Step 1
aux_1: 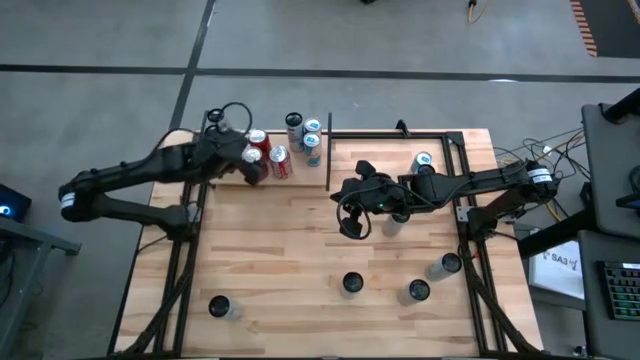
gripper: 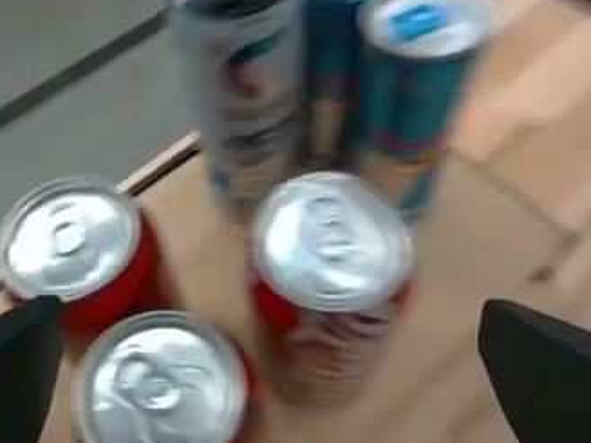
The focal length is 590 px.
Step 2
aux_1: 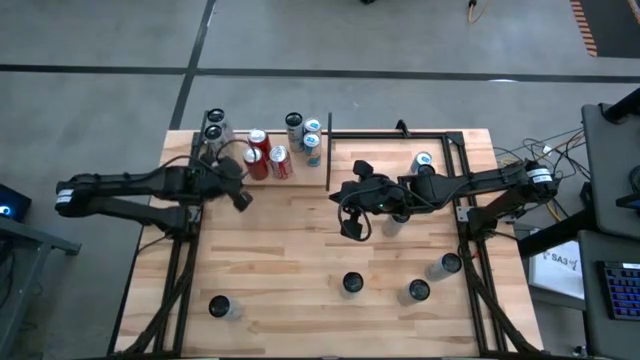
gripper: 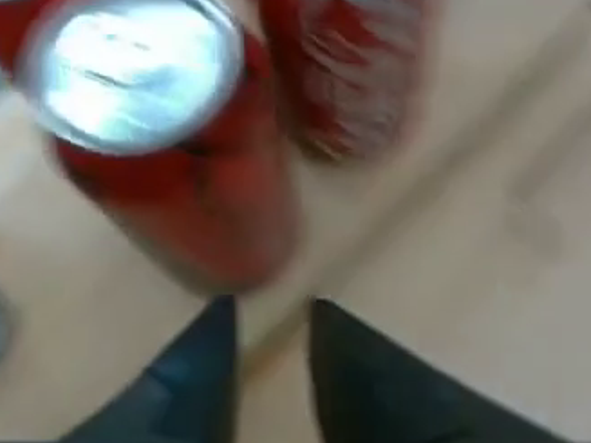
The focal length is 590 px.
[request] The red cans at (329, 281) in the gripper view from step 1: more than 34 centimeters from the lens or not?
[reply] No
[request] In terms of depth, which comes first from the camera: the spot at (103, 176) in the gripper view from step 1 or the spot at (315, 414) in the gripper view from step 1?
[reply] spot at (315, 414) in the gripper view from step 1
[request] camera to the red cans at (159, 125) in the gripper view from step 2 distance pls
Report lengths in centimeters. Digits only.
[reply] 13.6
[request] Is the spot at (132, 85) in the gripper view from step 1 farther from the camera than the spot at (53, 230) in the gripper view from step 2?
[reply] Yes
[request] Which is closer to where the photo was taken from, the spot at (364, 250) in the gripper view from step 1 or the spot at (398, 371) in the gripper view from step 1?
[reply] spot at (364, 250) in the gripper view from step 1
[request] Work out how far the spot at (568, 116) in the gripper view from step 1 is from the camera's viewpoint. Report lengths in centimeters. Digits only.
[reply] 45.5
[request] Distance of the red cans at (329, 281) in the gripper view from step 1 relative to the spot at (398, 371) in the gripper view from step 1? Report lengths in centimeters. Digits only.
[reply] 13.3
